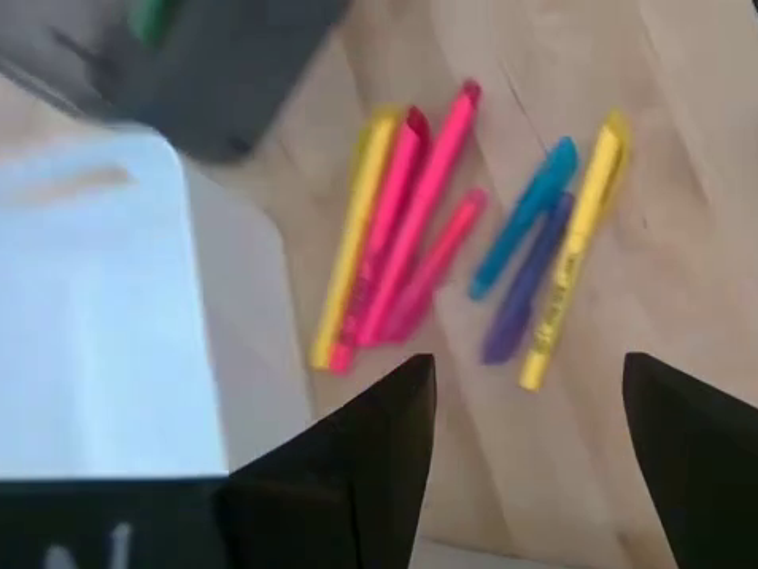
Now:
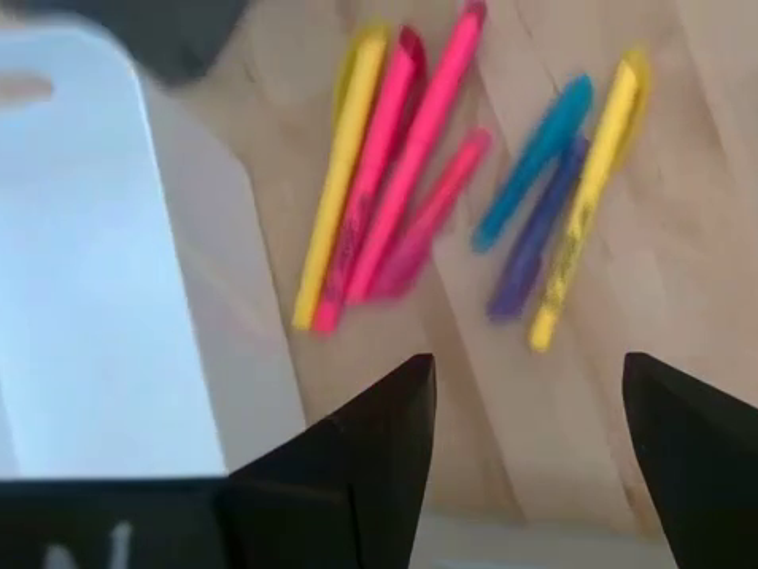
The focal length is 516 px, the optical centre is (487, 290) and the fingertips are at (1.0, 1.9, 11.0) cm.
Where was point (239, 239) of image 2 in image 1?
[266, 292]
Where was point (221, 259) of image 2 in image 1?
[246, 309]
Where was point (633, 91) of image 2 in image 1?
[614, 149]
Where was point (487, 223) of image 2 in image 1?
[483, 272]
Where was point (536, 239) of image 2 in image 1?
[526, 285]
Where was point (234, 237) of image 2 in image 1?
[261, 291]
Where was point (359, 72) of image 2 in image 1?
[372, 147]
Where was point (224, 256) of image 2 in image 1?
[250, 306]
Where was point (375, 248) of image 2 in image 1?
[384, 297]
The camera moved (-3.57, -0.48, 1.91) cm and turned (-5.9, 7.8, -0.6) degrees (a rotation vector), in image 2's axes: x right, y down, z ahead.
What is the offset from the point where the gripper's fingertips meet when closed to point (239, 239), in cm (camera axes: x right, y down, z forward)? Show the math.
Match in image 1: (266, 292)
Lens distortion: small
Corrected for the turn = (266, 292) rotated by (5.9, -7.8, 0.6) degrees = (176, 234)
Parallax in x = 176 - 239 = -63 px
Pixels from centre = 176 - 487 = -311 px
Depth = (focal length * move right - pixels from centre * move ahead) / parallax = (516 * (-3.57) - (-311) * 1.91) / (-63) = (-1842.12 - (-594.01)) / (-63) = -1248.11 / (-63) = 19.8 cm
Right of the camera = (x - centre x) * depth / focal length = (239 - 487) * 19.8 / 516 = -9.5 cm
Down from the camera = (y - centre y) * depth / focal length = (239 - 290) * 19.8 / 516 = -2.0 cm
Offset = (right, down, depth) - fingertips = (-9.5, -2.0, 19.8) - (1.0, 1.9, 11.0) = (-10.5, -3.9, 8.8) cm
Would closing now pinch that exact spot? no
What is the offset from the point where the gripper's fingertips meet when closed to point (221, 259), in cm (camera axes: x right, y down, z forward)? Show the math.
Match in image 1: (246, 309)
Lens distortion: small
Corrected for the turn = (246, 309) rotated by (5.9, -7.8, 0.6) degrees = (154, 252)
Parallax in x = 154 - 221 = -67 px
Pixels from centre = 154 - 487 = -333 px
Depth = (focal length * move right - pixels from centre * move ahead) / parallax = (516 * (-3.57) - (-333) * 1.91) / (-67) = (-1842.12 - (-636.03)) / (-67) = -1206.09 / (-67) = 18.0 cm
Right of the camera = (x - centre x) * depth / focal length = (221 - 487) * 18.0 / 516 = -9.3 cm
Down from the camera = (y - centre y) * depth / focal length = (259 - 290) * 18.0 / 516 = -1.1 cm
Offset = (right, down, depth) - fingertips = (-9.3, -1.1, 18.0) - (1.0, 1.9, 11.0) = (-10.3, -3.0, 7.0) cm
Would closing now pinch that exact spot? no
